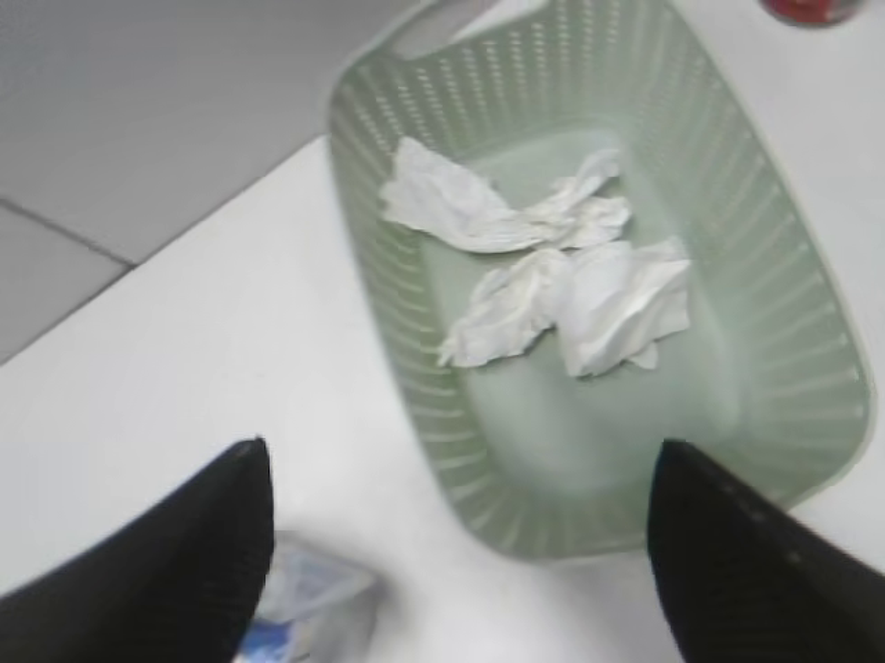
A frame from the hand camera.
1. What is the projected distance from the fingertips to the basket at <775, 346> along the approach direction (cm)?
16.0 cm.
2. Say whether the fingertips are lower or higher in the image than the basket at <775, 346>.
Lower.
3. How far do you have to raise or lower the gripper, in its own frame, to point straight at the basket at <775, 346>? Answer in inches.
Down by 1.6 in.
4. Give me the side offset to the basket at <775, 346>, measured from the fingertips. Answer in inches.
Right by 5.2 in.
